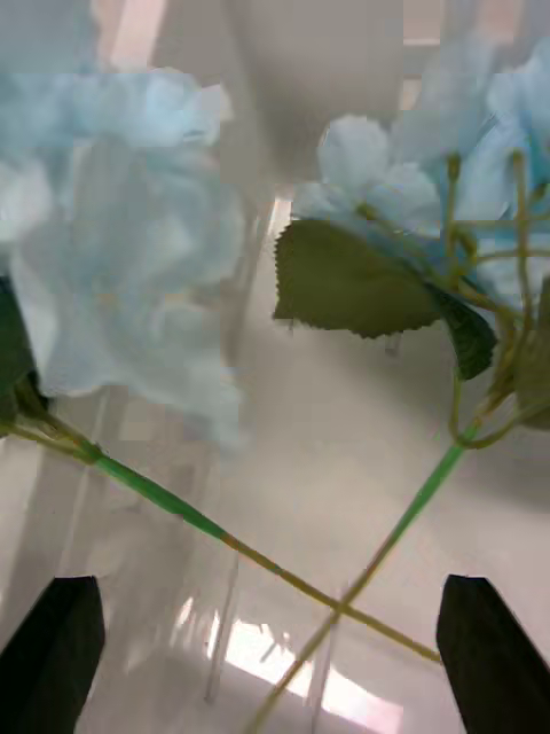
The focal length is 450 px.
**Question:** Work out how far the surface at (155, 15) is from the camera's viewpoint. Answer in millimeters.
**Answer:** The camera is 143 millimeters from the surface at (155, 15).

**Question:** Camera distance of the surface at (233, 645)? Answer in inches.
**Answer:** About 8.5 inches from the camera.

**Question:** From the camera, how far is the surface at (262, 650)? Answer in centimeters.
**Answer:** 21.2 centimeters from the camera.

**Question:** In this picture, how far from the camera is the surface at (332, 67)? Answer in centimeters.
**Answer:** It's roughly 18.8 centimeters from the lens.

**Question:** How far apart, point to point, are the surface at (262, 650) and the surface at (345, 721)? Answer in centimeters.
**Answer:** Somewhere around 4.6 centimeters.

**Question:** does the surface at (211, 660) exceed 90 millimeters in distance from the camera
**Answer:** yes

